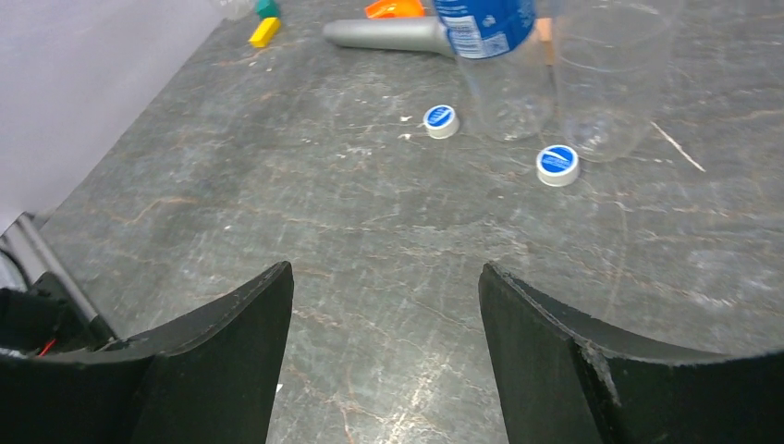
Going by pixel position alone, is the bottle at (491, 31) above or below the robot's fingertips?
Above.

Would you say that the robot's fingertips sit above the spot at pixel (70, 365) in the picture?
Yes.

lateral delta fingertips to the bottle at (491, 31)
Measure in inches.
2.6in to the right.

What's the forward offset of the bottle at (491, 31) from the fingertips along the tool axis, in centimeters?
About 17.0cm.

